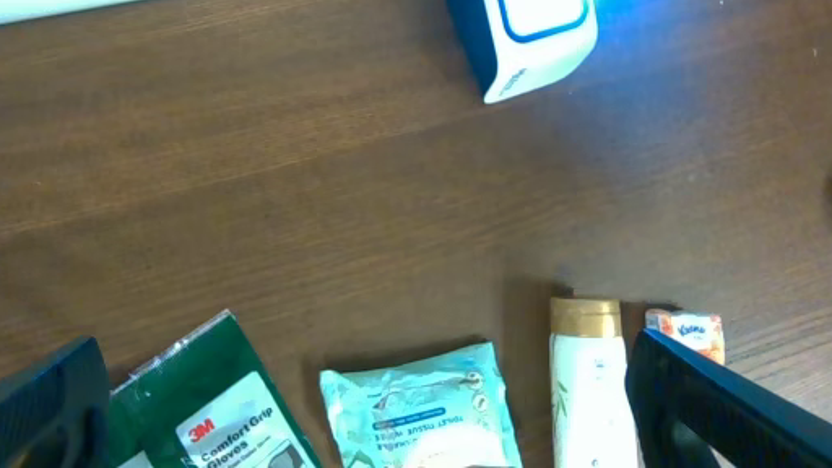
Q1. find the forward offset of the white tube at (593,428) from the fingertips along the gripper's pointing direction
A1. Around 17.3 cm.

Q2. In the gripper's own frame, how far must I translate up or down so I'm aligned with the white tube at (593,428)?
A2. 23.8 cm down.

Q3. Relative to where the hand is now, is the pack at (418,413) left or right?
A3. Right.

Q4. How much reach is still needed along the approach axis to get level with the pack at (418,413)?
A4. Around 16.7 cm.

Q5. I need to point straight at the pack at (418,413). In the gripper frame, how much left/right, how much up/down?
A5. 3.1 cm right; 21.5 cm down.

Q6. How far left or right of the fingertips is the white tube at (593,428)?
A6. 15.2 cm right.

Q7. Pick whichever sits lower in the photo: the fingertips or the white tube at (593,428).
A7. The white tube at (593,428).

